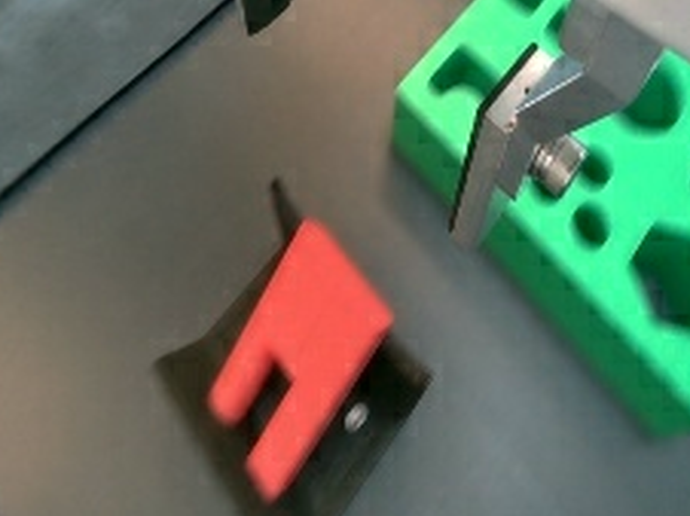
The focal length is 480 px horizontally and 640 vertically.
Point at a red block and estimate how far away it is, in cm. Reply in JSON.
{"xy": [319, 322], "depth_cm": 24.8}
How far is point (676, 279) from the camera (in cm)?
30.7
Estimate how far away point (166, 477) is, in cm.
29.1
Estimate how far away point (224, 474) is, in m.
0.258
